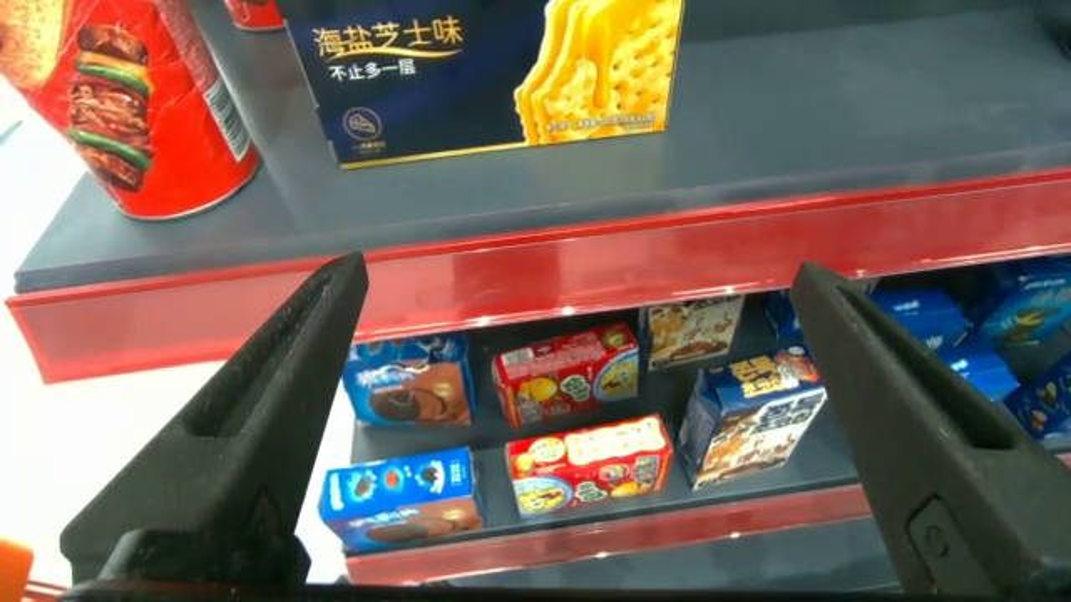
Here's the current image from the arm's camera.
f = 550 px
the dark blue cracker box at (404, 500) longest dimension ... 125mm.
the orange box at (581, 467) measured length ... 139mm.
camera range to the red can at (106, 59) ... 186mm.
real distance the dark blue cracker box at (404, 500) to the red can at (106, 59) ... 358mm.
